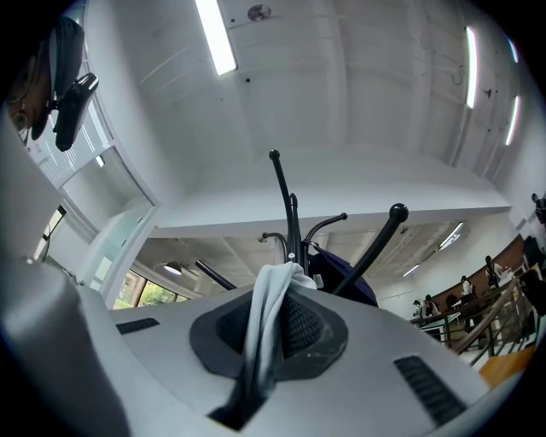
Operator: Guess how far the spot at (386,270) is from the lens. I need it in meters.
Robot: 4.401 meters
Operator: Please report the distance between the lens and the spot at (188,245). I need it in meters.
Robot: 3.748 meters
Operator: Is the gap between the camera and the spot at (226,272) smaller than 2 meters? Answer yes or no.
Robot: No
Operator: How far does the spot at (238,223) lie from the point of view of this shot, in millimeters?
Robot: 1109 millimeters
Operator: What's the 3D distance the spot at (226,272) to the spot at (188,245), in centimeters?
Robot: 219.9 centimeters
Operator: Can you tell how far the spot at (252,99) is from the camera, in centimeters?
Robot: 152.4 centimeters
